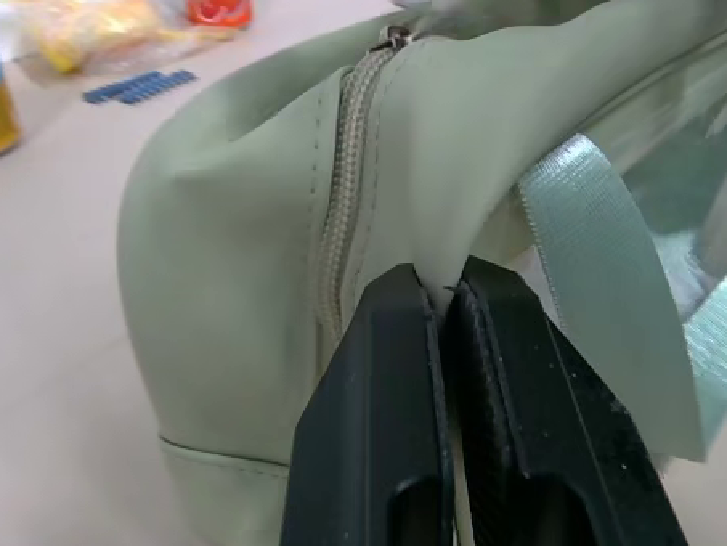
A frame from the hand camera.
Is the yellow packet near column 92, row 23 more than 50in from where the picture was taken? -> no
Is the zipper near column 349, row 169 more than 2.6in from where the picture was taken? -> yes
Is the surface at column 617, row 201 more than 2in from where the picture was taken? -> yes
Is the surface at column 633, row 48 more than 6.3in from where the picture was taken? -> no
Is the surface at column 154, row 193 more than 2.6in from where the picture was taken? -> yes
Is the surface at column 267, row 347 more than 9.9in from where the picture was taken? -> no
